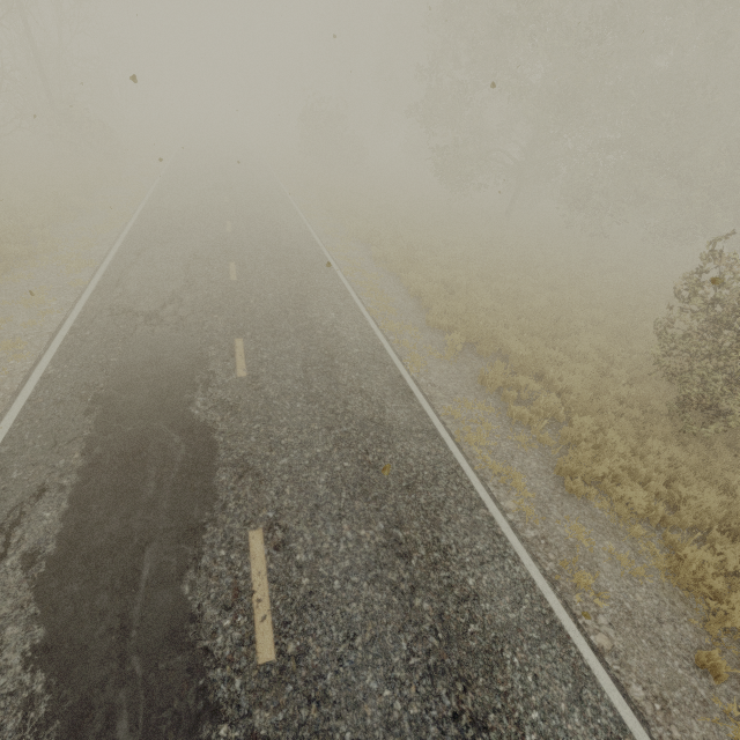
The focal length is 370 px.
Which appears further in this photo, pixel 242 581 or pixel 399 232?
pixel 399 232

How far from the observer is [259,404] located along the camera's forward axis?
275 inches

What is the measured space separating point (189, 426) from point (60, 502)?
1.90 m

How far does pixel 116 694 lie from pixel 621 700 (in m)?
5.25

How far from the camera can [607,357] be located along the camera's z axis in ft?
35.5

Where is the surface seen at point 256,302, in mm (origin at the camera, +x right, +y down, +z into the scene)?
(-3184, -1891, 10344)

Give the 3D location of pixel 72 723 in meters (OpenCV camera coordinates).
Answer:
(-2.66, 3.15, 3.30)

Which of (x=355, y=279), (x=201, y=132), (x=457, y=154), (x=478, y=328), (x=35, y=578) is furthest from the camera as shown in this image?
(x=201, y=132)

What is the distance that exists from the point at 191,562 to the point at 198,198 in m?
19.1

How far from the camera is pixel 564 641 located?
14.8 ft

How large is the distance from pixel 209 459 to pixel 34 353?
16.7 feet

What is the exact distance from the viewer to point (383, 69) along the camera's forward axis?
34656 mm

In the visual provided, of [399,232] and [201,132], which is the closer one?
[399,232]

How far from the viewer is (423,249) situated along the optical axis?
1708cm

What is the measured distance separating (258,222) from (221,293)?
7.73 metres

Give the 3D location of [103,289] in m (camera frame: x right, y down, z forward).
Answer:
(-7.15, -2.16, 9.93)

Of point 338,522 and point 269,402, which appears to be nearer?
point 338,522

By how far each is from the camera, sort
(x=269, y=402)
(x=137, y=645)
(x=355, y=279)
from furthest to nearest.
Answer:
(x=355, y=279)
(x=269, y=402)
(x=137, y=645)

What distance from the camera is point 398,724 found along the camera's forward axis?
359 centimetres

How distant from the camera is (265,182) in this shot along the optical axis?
2484 cm

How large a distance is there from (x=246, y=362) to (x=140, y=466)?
9.95 feet

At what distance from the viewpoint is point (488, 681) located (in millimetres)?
4004

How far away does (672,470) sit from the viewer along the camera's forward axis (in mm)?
7156
